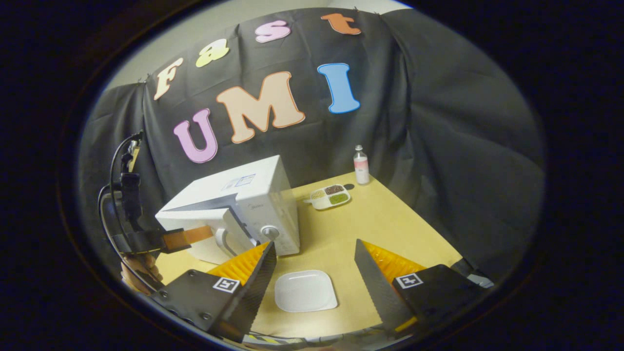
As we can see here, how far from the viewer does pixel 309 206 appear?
61.7cm

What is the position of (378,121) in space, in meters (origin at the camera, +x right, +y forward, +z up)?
(0.323, 0.675, 0.327)

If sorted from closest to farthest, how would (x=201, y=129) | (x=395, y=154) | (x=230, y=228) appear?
(x=230, y=228), (x=201, y=129), (x=395, y=154)

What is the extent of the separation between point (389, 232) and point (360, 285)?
19.5 cm

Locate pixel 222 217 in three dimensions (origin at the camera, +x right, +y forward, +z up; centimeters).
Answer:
(-16.5, 24.0, -7.9)

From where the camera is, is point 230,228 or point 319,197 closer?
point 230,228

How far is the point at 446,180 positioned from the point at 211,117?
1.193 meters

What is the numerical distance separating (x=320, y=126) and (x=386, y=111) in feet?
1.211

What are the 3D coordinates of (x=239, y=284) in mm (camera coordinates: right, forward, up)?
(-43, 63, -69)

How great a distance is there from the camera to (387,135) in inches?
28.50

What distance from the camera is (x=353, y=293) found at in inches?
9.64

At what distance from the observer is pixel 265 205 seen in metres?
0.307

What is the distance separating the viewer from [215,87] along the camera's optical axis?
1.670 ft

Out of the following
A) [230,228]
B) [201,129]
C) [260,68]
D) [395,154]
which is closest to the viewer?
[230,228]

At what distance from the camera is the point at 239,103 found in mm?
571

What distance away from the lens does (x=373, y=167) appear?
0.784 m

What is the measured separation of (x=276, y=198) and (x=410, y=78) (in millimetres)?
925

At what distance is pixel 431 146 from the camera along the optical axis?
599 mm

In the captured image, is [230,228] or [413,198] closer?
[230,228]

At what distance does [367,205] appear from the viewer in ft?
1.733

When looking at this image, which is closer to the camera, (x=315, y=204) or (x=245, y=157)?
(x=315, y=204)

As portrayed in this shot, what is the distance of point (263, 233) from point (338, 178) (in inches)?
20.79

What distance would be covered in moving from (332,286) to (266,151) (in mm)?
651
